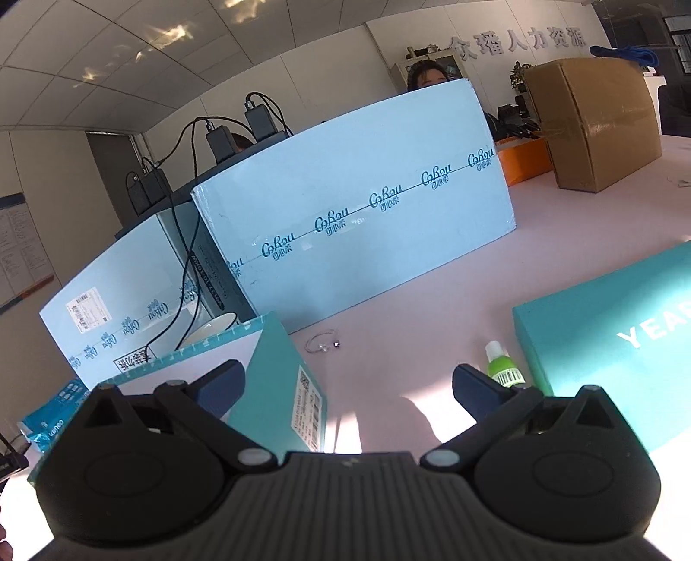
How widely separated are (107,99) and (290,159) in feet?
10.40

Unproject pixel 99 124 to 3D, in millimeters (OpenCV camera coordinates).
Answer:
(-2672, -1753, 2340)

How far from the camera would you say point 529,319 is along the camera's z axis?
0.25m

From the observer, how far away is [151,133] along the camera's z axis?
3390 millimetres

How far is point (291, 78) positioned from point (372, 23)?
1.30 m

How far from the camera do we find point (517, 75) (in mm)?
2232

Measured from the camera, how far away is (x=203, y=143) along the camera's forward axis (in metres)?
3.52

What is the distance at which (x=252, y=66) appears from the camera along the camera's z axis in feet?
10.58

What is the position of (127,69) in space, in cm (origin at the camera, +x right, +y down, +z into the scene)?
(-190.3, -187.2, 178.1)

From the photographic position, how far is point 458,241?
1.611 feet

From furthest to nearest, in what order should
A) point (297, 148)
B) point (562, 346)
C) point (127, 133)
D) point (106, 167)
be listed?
1. point (127, 133)
2. point (106, 167)
3. point (297, 148)
4. point (562, 346)

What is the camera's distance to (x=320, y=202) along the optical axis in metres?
0.44

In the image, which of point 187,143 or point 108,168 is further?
point 187,143

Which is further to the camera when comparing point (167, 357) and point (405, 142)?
point (405, 142)

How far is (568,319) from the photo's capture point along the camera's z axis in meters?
0.22

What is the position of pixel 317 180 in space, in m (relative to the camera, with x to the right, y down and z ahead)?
(-0.043, -0.149, 0.433)

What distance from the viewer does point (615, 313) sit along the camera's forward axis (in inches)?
7.74

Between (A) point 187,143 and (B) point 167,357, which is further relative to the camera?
(A) point 187,143

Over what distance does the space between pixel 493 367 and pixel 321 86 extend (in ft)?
13.39

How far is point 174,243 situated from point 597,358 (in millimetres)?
531

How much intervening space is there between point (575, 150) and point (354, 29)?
159.07 inches

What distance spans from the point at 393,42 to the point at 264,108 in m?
3.91

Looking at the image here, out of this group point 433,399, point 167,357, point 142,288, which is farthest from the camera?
point 142,288
